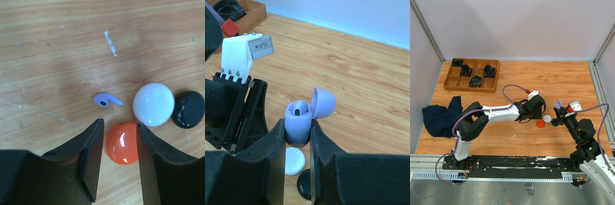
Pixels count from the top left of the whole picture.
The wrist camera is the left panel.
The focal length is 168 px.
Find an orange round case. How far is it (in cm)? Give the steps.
Pixel: (123, 147)
Edges: (120, 123), (122, 164)
Size in pixels = √((122 − 120)² + (164 − 123)²) = 41 px
Real size ≈ 4.6 cm
Depth = focal length × real size / size in pixels = 168 × 4.6 / 41 = 18.8 cm
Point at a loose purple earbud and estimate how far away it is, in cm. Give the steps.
Pixel: (107, 100)
Edges: (93, 99), (119, 99)
Size in pixels = 119 − 93 = 26 px
Real size ≈ 2.8 cm
Depth = focal length × real size / size in pixels = 168 × 2.8 / 26 = 18.1 cm
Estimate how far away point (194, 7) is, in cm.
19.5
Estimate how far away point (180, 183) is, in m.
0.045
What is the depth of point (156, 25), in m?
0.183
